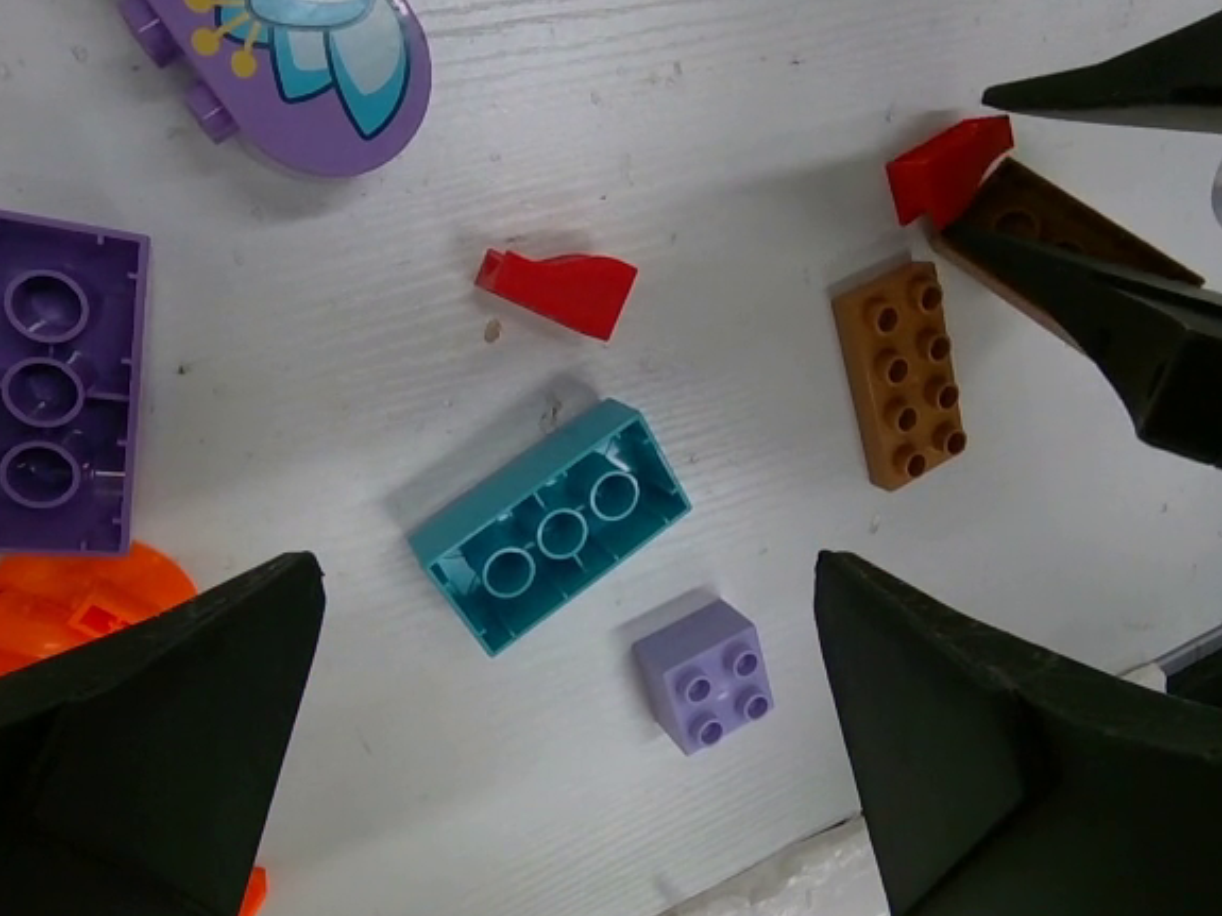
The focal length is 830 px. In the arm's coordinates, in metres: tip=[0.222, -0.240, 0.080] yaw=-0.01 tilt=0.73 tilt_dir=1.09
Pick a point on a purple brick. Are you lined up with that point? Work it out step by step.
Purple brick: at (704, 670)
Going straight down, the gripper lands at: (480, 493)
Gap right in the image: about 0.063 m
Gap up in the image: about -0.058 m
Image right, in the arm's axes = (cos(yaw), sin(yaw)) = (cos(-0.01), sin(-0.01)) = (1.000, -0.010)
Image up, in the arm's axes = (-sin(yaw), cos(yaw)) = (0.010, 1.000)
Move = gap right * image right + gap up * image up = 0.063 * (1.000, -0.010) + (-0.058) * (0.010, 1.000) = (0.062, -0.059) m
Goal = tip + move = (0.222, -0.240) + (0.062, -0.059) = (0.284, -0.299) m
Distance to move = sqrt(0.062^2 + (-0.059)^2) = 0.086 m
Lined up (within 0.02 m)? 0.086 >= 0.02, so no
